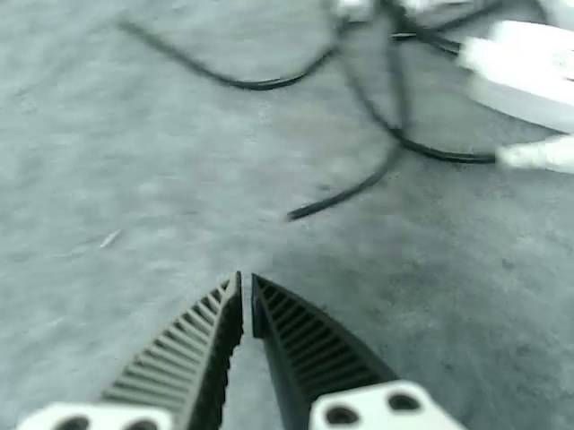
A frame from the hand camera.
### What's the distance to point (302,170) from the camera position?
Approximately 163 mm.

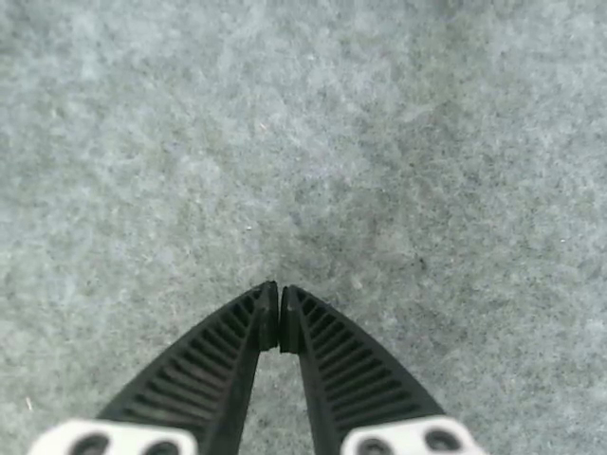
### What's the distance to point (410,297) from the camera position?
Approximately 147 mm.

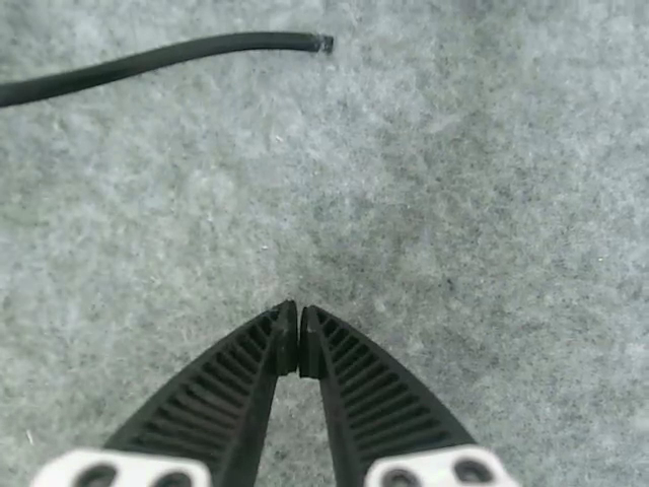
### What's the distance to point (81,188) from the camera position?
Approximately 130 mm.

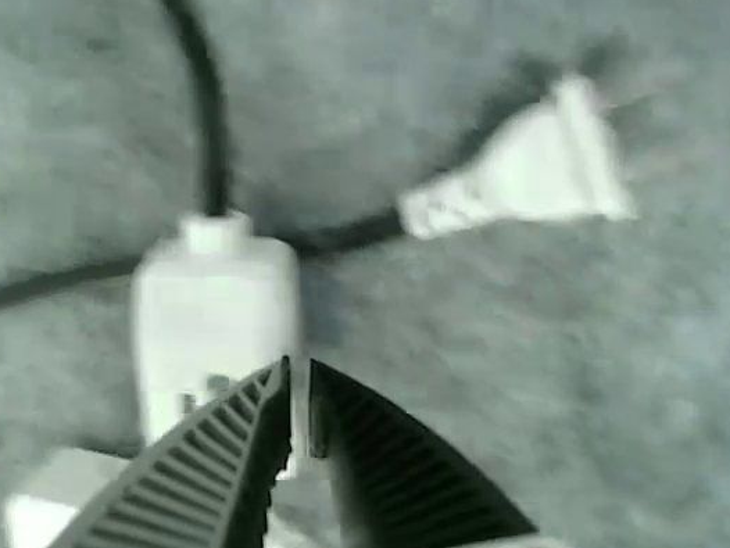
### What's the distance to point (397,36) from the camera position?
Approximately 117 mm.

